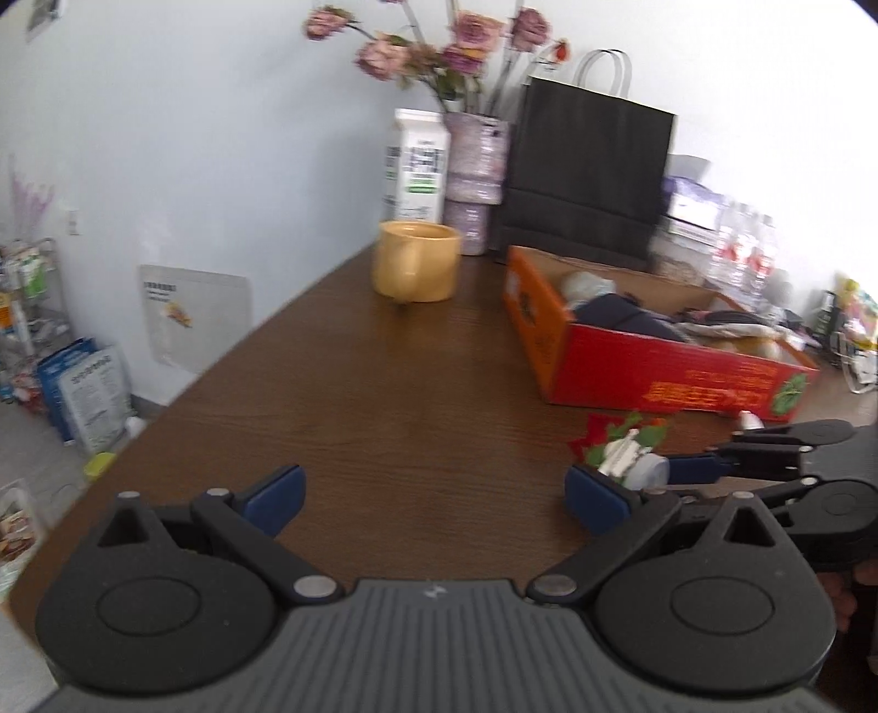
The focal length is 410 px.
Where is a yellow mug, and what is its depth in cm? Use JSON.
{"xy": [416, 263], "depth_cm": 40.1}
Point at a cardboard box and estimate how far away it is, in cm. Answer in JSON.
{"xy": [580, 365], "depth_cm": 29.1}
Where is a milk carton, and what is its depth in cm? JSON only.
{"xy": [416, 164], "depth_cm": 55.6}
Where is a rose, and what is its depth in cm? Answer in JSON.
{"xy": [532, 28], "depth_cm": 41.2}
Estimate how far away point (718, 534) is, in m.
0.07
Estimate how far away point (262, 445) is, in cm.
23.5
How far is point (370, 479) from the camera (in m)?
0.23
